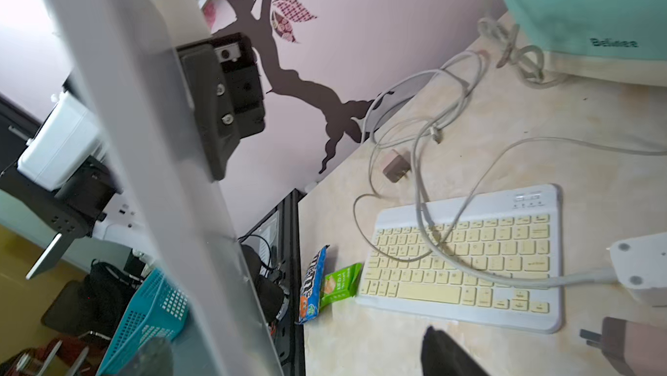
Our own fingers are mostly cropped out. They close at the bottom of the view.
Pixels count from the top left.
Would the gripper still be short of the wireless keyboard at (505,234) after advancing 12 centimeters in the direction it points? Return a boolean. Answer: true
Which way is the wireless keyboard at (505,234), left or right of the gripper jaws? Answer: It's right for the wireless keyboard at (505,234).
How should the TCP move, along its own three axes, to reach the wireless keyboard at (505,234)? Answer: Go 23.6 centimeters to the right, 14.1 centimeters down and 23.7 centimeters forward.
